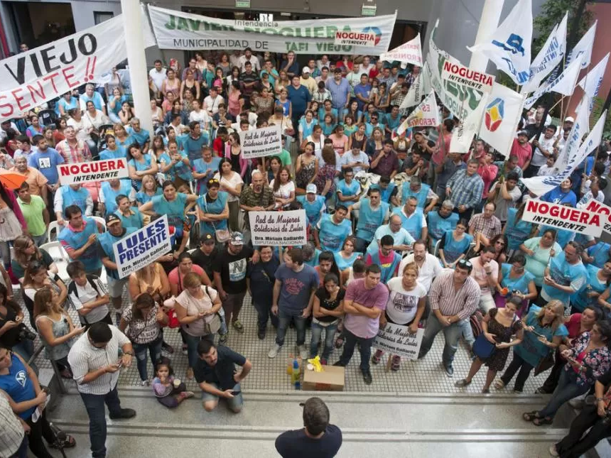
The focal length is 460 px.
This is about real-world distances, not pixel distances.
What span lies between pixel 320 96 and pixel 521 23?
505cm

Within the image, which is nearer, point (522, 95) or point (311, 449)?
point (311, 449)

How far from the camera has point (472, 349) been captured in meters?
5.51

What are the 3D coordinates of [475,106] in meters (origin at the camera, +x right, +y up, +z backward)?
(2.81, 2.02, -7.67)

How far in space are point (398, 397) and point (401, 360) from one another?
0.73m

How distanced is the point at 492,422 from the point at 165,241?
14.1ft

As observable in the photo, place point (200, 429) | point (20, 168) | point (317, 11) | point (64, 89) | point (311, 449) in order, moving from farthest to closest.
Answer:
point (317, 11) > point (20, 168) > point (64, 89) > point (200, 429) > point (311, 449)

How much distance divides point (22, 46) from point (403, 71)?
11100 mm

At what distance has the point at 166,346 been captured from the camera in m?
5.81

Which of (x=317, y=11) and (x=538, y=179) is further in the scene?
(x=317, y=11)

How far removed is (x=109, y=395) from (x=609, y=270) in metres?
5.92

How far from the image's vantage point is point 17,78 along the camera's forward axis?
16.9ft

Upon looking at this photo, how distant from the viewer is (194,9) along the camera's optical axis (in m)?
15.3

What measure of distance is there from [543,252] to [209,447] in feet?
15.7

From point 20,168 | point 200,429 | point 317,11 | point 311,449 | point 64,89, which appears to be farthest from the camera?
point 317,11

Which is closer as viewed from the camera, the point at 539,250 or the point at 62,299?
the point at 62,299

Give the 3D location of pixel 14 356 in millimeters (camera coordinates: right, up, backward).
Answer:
(-2521, -1102, -3981)

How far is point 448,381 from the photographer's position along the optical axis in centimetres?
580

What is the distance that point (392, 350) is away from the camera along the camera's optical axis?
556cm

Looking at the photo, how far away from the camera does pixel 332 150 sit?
8334 millimetres

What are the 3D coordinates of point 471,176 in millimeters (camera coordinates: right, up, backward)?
(2696, 855, -7549)

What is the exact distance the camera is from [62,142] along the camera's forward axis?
807cm

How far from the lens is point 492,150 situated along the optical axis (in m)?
9.29
